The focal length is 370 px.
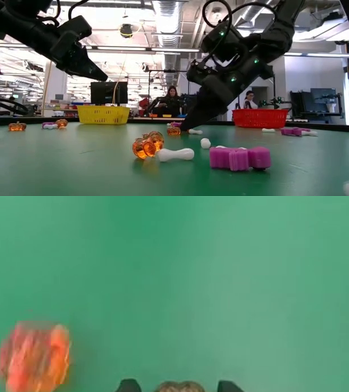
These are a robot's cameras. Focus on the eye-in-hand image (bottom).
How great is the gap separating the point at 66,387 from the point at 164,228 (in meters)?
0.074

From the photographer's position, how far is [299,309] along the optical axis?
0.128 metres

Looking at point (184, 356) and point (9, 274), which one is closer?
point (184, 356)

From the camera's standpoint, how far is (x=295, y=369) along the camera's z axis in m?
0.117

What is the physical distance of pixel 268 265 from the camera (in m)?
0.139

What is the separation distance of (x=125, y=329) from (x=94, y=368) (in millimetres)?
18

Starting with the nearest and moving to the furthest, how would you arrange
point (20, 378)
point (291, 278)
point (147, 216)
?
point (20, 378)
point (291, 278)
point (147, 216)

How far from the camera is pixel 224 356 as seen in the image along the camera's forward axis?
121 millimetres

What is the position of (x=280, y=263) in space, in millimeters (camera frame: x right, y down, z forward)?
(38, -11, 139)

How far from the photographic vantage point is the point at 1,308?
0.139m

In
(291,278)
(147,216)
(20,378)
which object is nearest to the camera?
(20,378)

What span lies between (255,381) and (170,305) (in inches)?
1.56

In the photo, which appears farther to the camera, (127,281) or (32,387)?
(127,281)

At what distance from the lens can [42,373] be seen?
11.7cm

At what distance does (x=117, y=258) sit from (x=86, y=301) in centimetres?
2.1

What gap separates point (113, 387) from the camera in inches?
4.67

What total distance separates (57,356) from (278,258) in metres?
0.086

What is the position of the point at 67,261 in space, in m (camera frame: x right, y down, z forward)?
(-0.043, -0.013, 0.148)

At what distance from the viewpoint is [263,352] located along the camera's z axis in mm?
121

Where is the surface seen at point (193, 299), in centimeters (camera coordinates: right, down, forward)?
(0.6, 0.2, 13.4)

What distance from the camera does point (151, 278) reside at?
140 millimetres

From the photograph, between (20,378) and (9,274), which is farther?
(9,274)
